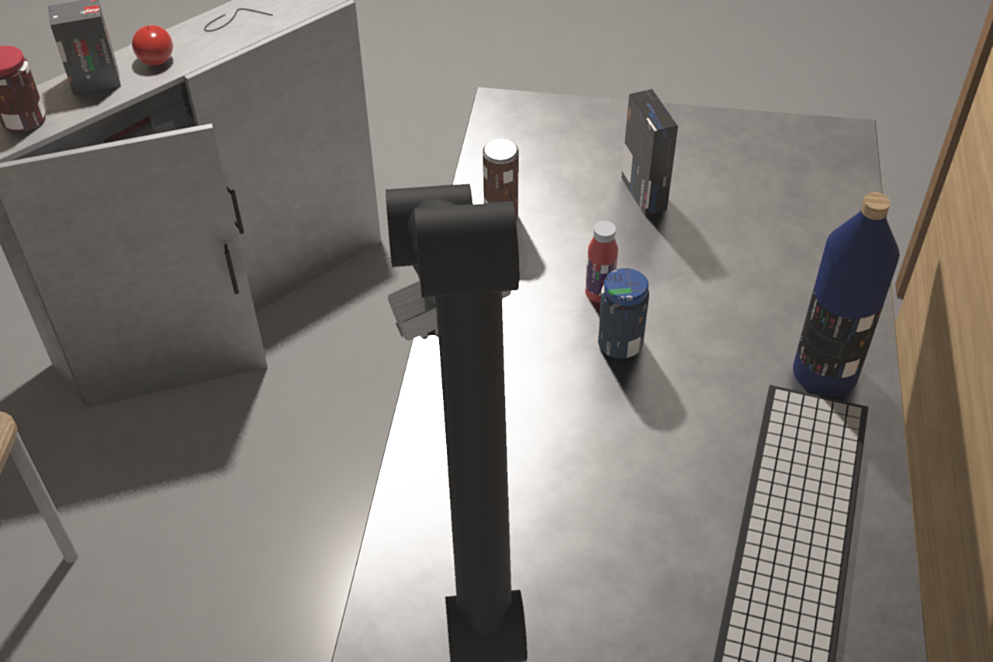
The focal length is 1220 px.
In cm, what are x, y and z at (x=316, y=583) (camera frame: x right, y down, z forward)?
(-37.1, 51.9, 250.9)

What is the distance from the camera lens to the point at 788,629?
138.2 centimetres

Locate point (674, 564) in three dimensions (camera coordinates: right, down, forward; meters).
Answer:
(0.213, 0.279, 1.458)

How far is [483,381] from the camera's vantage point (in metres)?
1.01

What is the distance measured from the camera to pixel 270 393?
284.4 cm

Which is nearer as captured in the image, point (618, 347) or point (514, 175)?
point (618, 347)

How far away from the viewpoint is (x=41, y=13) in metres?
3.88

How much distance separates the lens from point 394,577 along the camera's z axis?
144.9 centimetres

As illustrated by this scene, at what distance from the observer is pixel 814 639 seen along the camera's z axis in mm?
1377

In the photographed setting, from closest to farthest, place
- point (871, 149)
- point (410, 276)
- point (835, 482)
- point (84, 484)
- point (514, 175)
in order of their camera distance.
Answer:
point (835, 482) < point (514, 175) < point (871, 149) < point (84, 484) < point (410, 276)

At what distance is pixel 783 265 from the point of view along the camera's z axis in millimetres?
1791

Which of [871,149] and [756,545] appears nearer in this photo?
[756,545]

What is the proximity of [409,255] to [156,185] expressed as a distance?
1472 millimetres

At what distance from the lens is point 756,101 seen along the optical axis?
355.9 cm

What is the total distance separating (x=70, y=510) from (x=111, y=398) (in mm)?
297

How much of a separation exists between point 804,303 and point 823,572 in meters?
0.45

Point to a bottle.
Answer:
(847, 301)

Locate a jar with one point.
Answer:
(623, 313)

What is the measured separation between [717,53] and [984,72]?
1849mm
